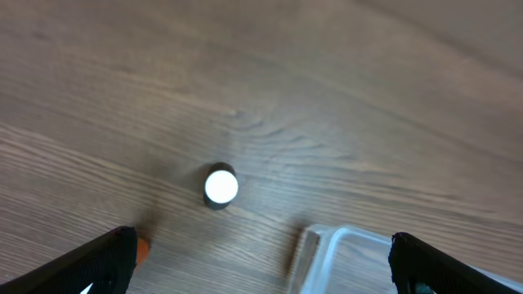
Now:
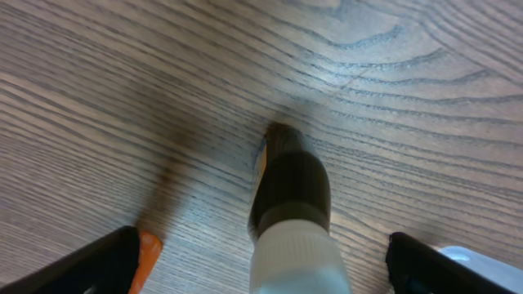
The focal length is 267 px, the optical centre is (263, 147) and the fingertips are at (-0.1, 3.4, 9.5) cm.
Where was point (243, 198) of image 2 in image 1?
[199, 209]
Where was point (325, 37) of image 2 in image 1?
[232, 126]
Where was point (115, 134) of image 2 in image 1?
[129, 178]
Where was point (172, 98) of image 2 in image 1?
[161, 157]
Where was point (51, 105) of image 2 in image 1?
[94, 165]
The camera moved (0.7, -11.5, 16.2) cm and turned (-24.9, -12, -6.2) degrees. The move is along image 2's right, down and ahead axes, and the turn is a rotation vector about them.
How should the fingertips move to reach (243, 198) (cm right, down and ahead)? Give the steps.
Same point in image 1: (199, 209)
Lens distortion: small
Corrected for the turn = (199, 209) rotated by (24.9, 12, 6.2) degrees = (257, 87)
Shift in y = 87 − 198 = -111 px
Pixels from centre = 87 − 147 = -60 px
Depth = (focal length × move down − pixels from centre × move ahead) ÷ shift = (267 × (-11.5) − (-60) × 16.2) ÷ (-111) = (-3070.5 − (-972)) ÷ (-111) = -2098.5 ÷ (-111) = 18.9 cm
Right of the camera = (x − centre x) × depth ÷ focal length = (243 − 263) × 18.9 ÷ 267 = -1.4 cm
Down from the camera = (y − centre y) × depth ÷ focal length = (198 − 147) × 18.9 ÷ 267 = 3.6 cm
Offset = (right, down, depth) − fingertips = (-1.4, 3.6, 18.9) − (-0.1, 3.4, 9.5) = (-1.3, 0.2, 9.4) cm
Is that point where the fingertips would close? no
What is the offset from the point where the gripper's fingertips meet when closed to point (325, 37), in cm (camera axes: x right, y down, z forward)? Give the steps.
Same point in image 1: (232, 126)
Lens distortion: small
Corrected for the turn = (232, 126) rotated by (24.9, 12, 6.2) degrees = (298, -4)
Shift in y = -4 − 37 = -41 px
Pixels from centre = -4 − 147 = -151 px
Depth = (focal length × move down − pixels from centre × move ahead) ÷ shift = (267 × (-11.5) − (-151) × 16.2) ÷ (-41) = (-3070.5 − (-2446.2)) ÷ (-41) = -624.3 ÷ (-41) = 15.2 cm
Right of the camera = (x − centre x) × depth ÷ focal length = (325 − 263) × 15.2 ÷ 267 = 3.5 cm
Down from the camera = (y − centre y) × depth ÷ focal length = (37 − 147) × 15.2 ÷ 267 = -6.3 cm
Offset = (right, down, depth) − fingertips = (3.5, -6.3, 15.2) − (-0.1, 3.4, 9.5) = (3.6, -9.7, 5.7) cm
Is that point where the fingertips would close? no
